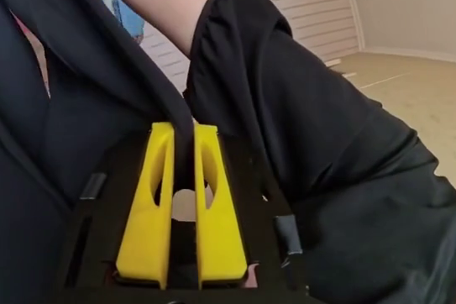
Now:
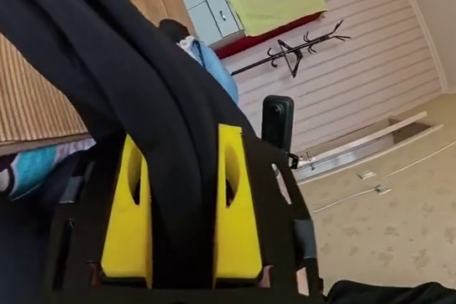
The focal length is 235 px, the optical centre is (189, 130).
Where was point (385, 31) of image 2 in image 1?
out of view
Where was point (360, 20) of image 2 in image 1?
out of view
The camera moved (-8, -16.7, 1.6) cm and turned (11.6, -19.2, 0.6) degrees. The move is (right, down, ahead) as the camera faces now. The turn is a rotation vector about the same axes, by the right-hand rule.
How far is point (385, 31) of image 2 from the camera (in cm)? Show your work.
Same point in image 1: out of view, so can't triangulate
Estimated depth ≈ 193.9 cm
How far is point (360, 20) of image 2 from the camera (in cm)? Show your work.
Same point in image 1: out of view, so can't triangulate
Estimated depth ≈ 201.2 cm
